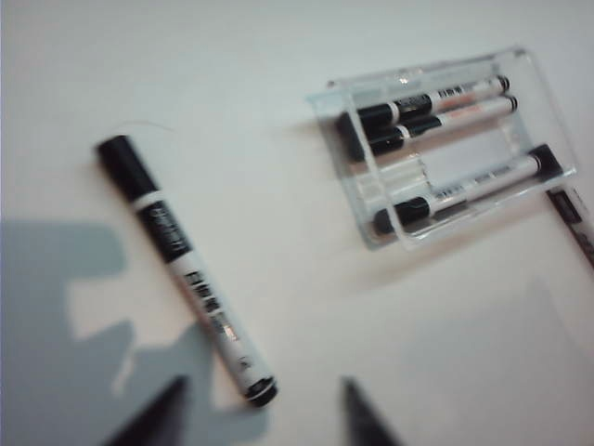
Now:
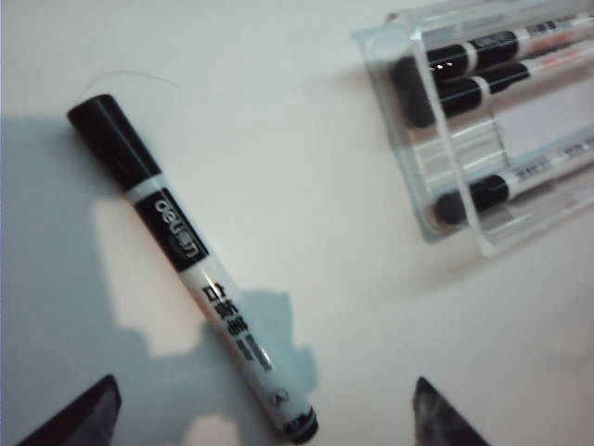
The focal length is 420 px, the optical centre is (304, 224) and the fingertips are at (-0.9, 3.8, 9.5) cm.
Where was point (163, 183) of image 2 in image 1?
[161, 198]
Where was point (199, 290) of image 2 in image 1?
[182, 277]
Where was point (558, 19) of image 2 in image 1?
[462, 85]
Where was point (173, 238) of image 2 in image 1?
[164, 236]
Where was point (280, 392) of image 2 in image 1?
[245, 359]
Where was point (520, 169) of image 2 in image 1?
[438, 192]
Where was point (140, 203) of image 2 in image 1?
[141, 212]
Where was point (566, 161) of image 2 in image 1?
[476, 186]
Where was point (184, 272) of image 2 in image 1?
[171, 263]
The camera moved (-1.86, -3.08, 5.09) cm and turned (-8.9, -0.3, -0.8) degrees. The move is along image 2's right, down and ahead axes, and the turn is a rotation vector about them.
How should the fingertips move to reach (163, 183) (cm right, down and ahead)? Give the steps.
Match in image 1: (161, 198)
Lens distortion: small
With the camera's turn undone = (161, 198) rotated by (8.9, 0.3, 0.8) degrees = (161, 129)
Shift in y = 129 − 183 = -54 px
Pixels from centre = 129 − 224 = -95 px
Depth = (focal length × move down − pixels from centre × move ahead) / shift = (420 × (-3.08) − (-95) × 5.09) / (-54) = (-1293.6 − (-483.55)) / (-54) = -810.05 / (-54) = 15.0 cm
Right of the camera = (x − centre x) × depth / focal length = (163 − 304) × 15.0 / 420 = -5.0 cm
Down from the camera = (y − centre y) × depth / focal length = (183 − 224) × 15.0 / 420 = -1.5 cm
From the fingertips = (right, down, depth) − fingertips = (-5.0, -1.5, 15.0) − (-0.9, 3.8, 9.5) = (-4.1, -5.3, 5.5) cm
Between the fingers? no
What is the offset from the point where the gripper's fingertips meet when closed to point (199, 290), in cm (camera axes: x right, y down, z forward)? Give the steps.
Match in image 1: (182, 277)
Lens distortion: small
With the camera's turn undone = (182, 277) rotated by (8.9, 0.3, 0.8) degrees = (185, 210)
Shift in y = 210 − 290 = -80 px
Pixels from centre = 210 − 224 = -14 px
Depth = (focal length × move down − pixels from centre × move ahead) / shift = (420 × (-3.08) − (-14) × 5.09) / (-80) = (-1293.6 − (-71.26)) / (-80) = -1222.34 / (-80) = 15.3 cm
Right of the camera = (x − centre x) × depth / focal length = (199 − 304) × 15.3 / 420 = -3.8 cm
Down from the camera = (y − centre y) × depth / focal length = (290 − 224) × 15.3 / 420 = 2.4 cm
From the fingertips = (right, down, depth) − fingertips = (-3.8, 2.4, 15.3) − (-0.9, 3.8, 9.5) = (-2.9, -1.4, 5.8) cm
Between the fingers? no
